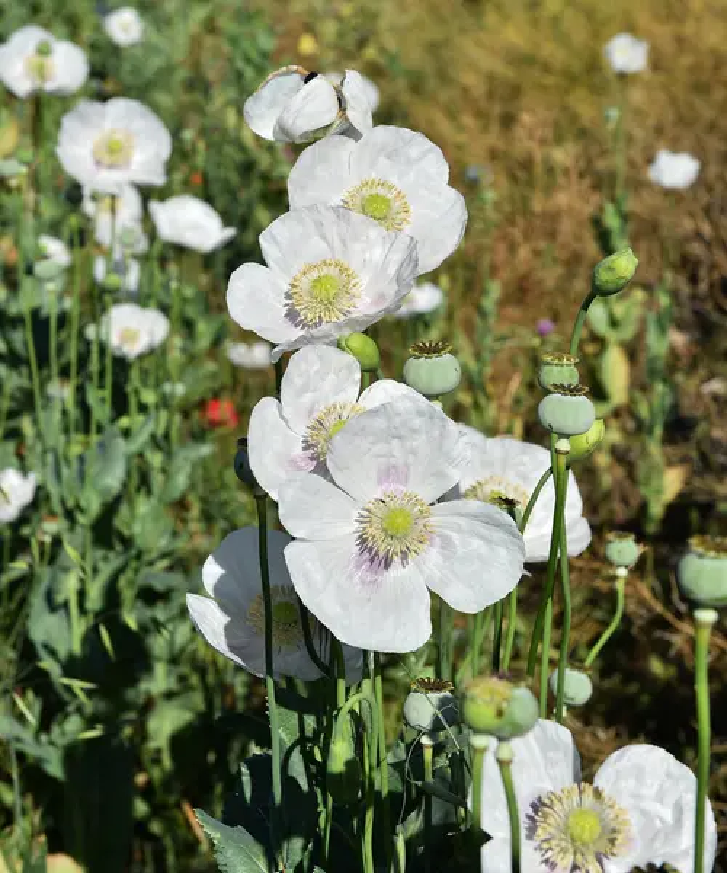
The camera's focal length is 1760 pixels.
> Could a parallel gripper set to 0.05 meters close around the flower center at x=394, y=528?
Yes
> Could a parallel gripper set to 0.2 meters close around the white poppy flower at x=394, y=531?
Yes
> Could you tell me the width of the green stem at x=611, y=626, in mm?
About 4 millimeters
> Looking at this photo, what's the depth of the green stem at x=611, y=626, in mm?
About 810 millimeters
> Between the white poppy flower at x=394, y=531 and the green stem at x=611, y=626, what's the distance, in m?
About 0.151 meters
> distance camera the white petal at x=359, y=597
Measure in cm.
About 70.7 centimeters
